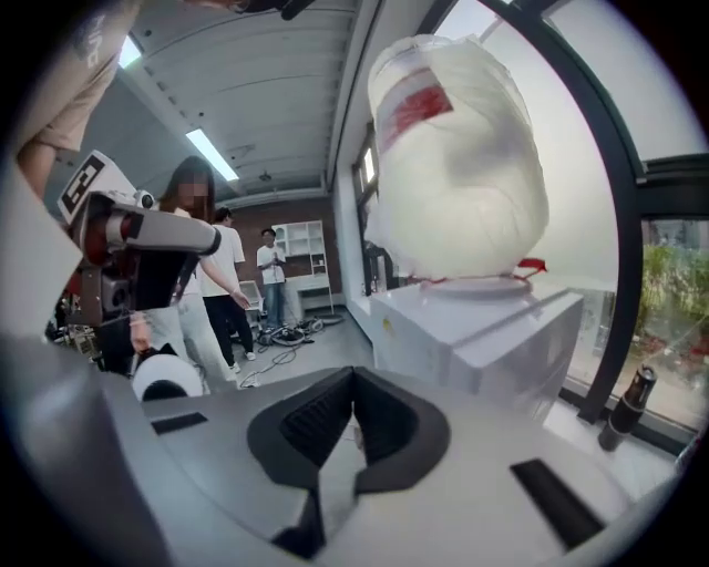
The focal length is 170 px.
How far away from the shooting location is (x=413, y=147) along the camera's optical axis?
0.556ft

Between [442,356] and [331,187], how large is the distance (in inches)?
146.96

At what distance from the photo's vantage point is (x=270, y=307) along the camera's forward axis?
2.62 m

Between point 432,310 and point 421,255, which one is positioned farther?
point 421,255

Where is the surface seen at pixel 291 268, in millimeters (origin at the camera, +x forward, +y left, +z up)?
(3310, 1325, 318)

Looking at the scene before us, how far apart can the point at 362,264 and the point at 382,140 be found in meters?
2.46

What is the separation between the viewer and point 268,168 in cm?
247.3

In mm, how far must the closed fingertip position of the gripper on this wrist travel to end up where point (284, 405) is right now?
54

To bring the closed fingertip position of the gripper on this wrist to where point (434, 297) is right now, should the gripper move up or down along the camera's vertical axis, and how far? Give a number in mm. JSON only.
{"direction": "up", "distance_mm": 33}

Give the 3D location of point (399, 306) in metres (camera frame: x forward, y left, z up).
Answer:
(0.226, -0.059, -0.031)

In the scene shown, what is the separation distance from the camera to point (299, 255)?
10.815 ft

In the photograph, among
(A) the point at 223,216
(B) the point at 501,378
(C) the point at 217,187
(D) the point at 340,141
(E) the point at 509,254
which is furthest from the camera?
(C) the point at 217,187

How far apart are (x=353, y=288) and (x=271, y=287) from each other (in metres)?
1.37

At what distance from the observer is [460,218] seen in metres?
0.17

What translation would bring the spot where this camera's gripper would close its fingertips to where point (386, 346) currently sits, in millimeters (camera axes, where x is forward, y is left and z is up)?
(165, -57, -52)

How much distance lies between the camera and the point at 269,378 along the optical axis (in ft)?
4.44

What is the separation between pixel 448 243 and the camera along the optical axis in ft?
0.63

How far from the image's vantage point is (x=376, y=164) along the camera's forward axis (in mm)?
1650

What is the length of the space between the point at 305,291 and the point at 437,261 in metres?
3.48

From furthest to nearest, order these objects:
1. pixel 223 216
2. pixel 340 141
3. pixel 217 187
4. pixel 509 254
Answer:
pixel 217 187 > pixel 340 141 > pixel 223 216 > pixel 509 254

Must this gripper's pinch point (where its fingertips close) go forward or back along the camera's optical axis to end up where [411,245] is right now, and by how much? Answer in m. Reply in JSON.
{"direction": "forward", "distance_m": 0.117}

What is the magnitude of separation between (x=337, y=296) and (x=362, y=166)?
8.326 feet

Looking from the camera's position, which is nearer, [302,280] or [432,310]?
[432,310]

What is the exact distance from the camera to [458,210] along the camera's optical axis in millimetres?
166

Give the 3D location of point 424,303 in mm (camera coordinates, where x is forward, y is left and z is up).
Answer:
(212, -91, -27)

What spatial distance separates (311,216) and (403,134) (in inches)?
137.86

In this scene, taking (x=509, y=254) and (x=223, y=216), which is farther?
(x=223, y=216)
